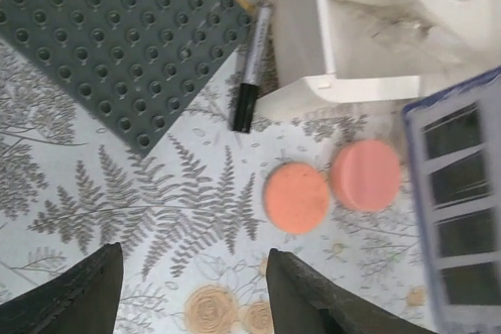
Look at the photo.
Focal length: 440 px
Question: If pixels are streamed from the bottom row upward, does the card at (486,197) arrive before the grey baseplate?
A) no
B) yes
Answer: B

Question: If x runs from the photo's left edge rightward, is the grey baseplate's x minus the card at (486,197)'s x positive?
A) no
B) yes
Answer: A

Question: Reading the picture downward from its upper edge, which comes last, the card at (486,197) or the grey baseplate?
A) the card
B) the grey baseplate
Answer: A

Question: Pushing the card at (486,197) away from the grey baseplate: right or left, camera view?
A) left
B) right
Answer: B

